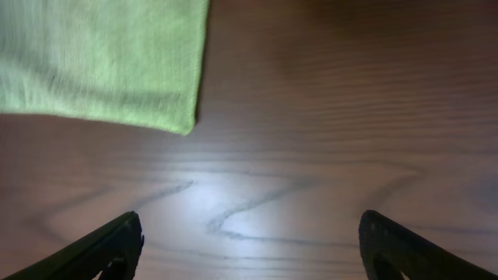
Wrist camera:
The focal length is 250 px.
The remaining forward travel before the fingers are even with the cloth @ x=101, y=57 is 6.0 in.
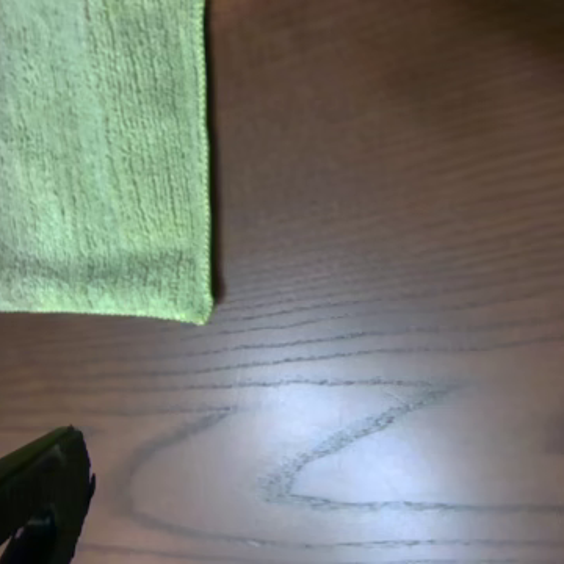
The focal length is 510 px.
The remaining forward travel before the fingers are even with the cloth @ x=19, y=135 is 7.0 in.
